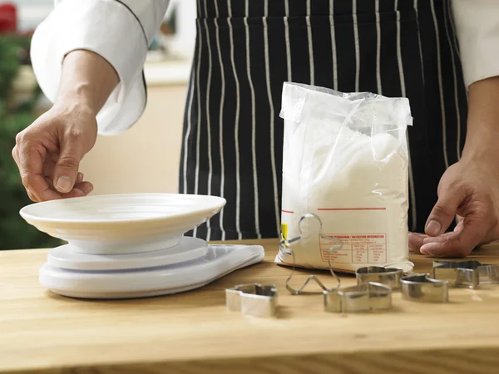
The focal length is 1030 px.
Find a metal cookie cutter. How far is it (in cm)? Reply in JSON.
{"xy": [289, 251], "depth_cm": 97.2}
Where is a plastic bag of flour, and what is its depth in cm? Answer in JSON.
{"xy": [345, 178], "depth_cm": 93.8}
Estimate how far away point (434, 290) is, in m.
0.85
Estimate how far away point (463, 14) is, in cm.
119.0
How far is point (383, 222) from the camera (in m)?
0.94
